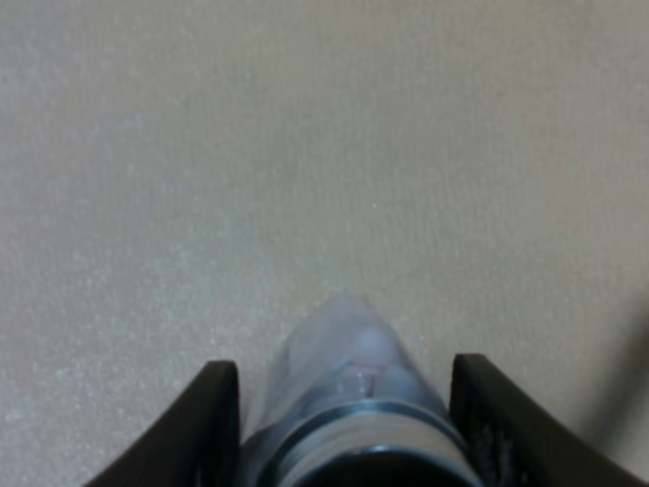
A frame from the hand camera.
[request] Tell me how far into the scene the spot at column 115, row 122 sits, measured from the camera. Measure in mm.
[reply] 172
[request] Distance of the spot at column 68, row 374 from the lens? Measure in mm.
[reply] 180
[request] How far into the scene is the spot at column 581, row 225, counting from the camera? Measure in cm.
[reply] 17.9
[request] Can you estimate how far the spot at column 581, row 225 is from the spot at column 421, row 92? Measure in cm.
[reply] 6.0
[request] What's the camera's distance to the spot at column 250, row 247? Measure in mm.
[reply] 177
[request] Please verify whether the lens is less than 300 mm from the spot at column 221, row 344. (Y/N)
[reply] Y
